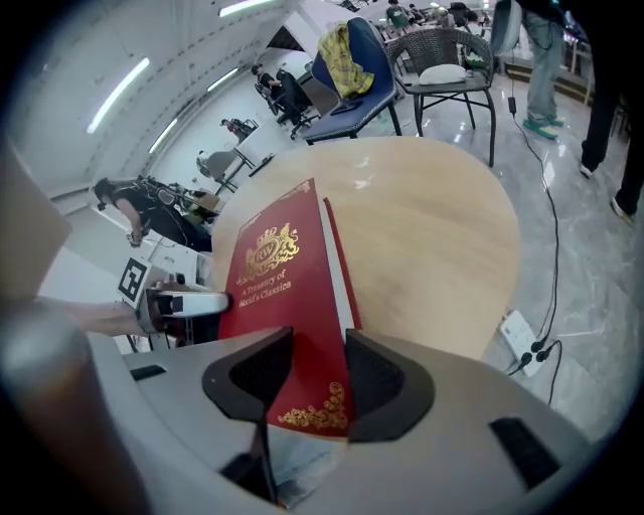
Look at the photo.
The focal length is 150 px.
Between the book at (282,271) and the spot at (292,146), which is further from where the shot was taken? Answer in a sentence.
Between the spot at (292,146) and the book at (282,271), the object deeper in the scene is the spot at (292,146).
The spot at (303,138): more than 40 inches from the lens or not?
Nope.
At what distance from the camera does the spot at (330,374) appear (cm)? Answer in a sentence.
The depth of the spot at (330,374) is 9.5 centimetres.
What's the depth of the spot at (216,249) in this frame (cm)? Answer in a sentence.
Relative to the camera, the spot at (216,249) sits at a depth of 49.9 centimetres.
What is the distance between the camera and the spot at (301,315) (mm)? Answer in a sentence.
Along the camera's viewing axis, the spot at (301,315) is 120 millimetres out.
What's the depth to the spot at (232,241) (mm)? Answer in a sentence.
From where the picture was taken, the spot at (232,241) is about 429 millimetres away.
